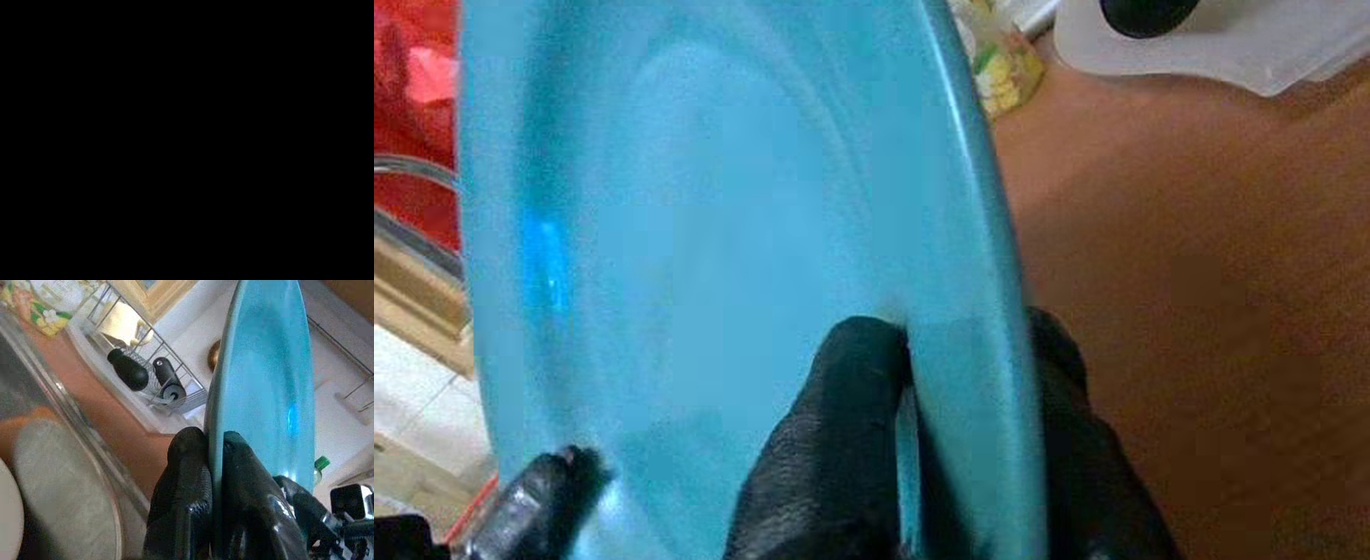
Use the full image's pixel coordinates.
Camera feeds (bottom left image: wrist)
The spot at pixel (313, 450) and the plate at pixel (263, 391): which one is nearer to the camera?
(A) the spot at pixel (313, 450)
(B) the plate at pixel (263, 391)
B
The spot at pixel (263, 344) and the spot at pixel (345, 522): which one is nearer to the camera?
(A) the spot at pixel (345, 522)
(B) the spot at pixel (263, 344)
B
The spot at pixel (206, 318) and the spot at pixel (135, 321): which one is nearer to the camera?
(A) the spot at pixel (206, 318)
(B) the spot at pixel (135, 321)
B
